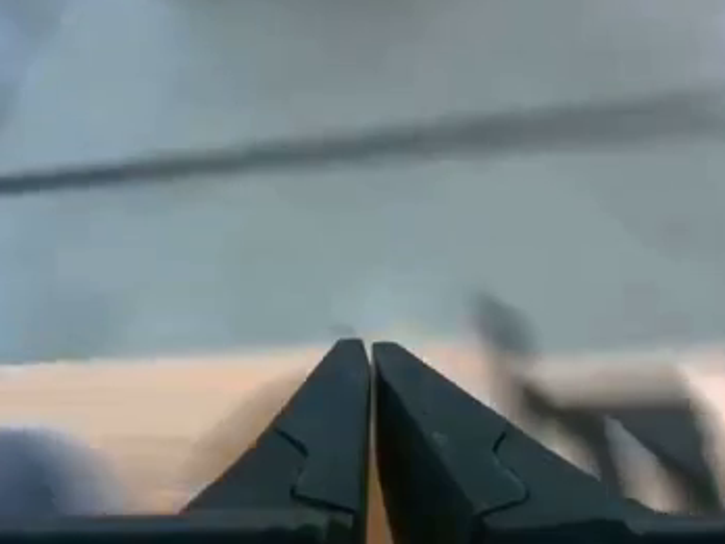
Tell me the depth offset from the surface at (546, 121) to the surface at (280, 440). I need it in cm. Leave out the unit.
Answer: -181.1
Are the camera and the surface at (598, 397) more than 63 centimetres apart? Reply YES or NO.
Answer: NO
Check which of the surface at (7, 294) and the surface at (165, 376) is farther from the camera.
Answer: surface at (7, 294)
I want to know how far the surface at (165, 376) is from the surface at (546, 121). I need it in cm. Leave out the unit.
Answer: 170.0
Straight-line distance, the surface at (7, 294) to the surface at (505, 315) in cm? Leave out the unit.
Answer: 125.8
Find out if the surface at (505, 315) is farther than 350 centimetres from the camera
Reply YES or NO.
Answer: NO
